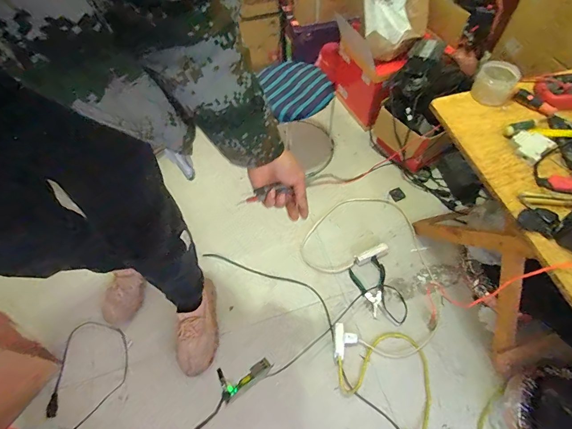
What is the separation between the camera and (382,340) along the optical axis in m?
1.01

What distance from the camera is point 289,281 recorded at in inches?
44.94

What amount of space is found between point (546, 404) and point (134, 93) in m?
1.13

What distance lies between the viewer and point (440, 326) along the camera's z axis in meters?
1.01

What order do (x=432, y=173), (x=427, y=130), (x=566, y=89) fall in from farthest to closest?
1. (x=432, y=173)
2. (x=427, y=130)
3. (x=566, y=89)

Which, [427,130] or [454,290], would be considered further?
[427,130]

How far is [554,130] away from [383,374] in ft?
2.50

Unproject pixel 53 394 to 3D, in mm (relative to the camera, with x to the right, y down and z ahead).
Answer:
(-668, 516, 985)

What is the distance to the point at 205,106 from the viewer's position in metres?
0.42

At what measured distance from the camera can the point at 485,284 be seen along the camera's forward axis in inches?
40.04

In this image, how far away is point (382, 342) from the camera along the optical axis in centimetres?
101.2

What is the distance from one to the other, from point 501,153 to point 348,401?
0.75 meters

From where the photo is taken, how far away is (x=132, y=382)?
3.232 feet

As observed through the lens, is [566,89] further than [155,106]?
Yes

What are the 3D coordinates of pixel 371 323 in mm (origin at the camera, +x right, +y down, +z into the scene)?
(270, 345, 1044)

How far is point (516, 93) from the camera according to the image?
752 millimetres

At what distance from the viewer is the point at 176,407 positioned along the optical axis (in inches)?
38.33

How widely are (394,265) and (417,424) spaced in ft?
1.52

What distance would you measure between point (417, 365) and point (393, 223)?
487mm

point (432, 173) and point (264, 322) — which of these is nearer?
point (264, 322)

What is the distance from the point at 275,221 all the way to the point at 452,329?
0.69 meters

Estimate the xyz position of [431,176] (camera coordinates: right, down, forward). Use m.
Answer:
(0.576, -0.152, 1.297)

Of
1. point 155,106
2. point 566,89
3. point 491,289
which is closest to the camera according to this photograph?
point 155,106
